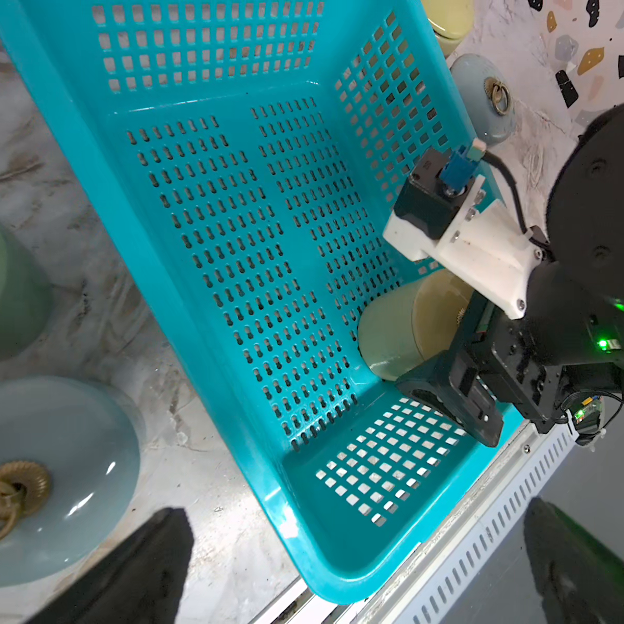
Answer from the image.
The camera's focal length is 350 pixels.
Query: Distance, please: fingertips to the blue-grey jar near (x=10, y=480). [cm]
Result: 14.4 cm, roughly.
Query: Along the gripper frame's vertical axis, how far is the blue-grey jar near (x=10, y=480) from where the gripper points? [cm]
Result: The gripper should go 2.5 cm down.
